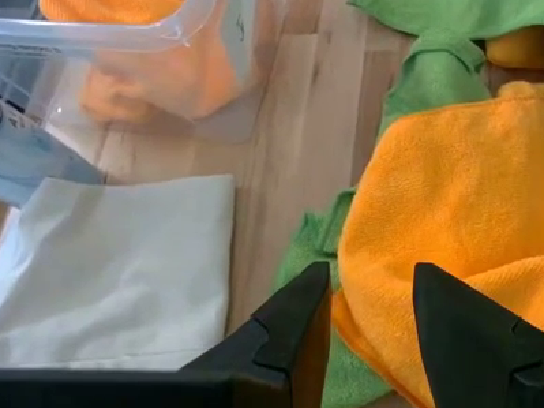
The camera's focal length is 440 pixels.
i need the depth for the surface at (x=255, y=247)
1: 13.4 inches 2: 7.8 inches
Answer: 1: 13.4 inches
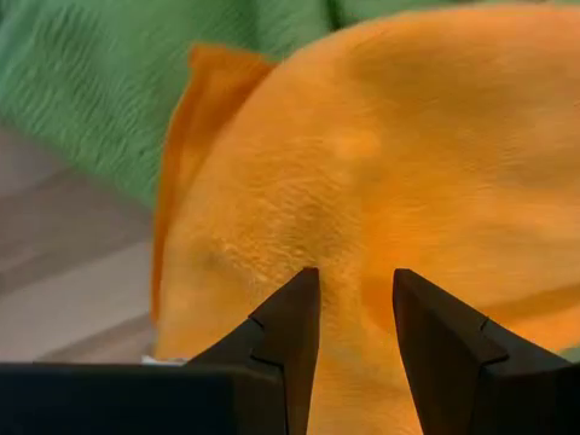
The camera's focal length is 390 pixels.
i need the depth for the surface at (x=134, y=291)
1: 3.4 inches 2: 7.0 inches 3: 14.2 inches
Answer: 2: 7.0 inches
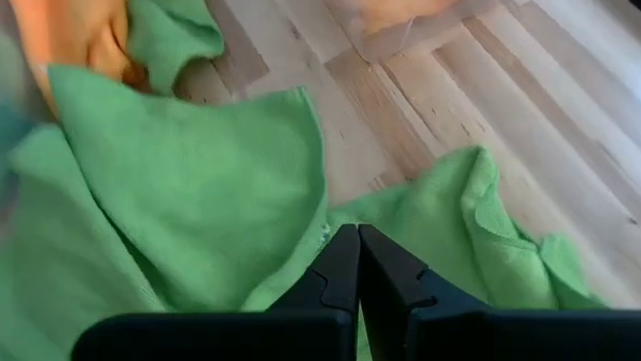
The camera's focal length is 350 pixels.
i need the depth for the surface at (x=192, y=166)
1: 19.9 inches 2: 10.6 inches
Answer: 2: 10.6 inches
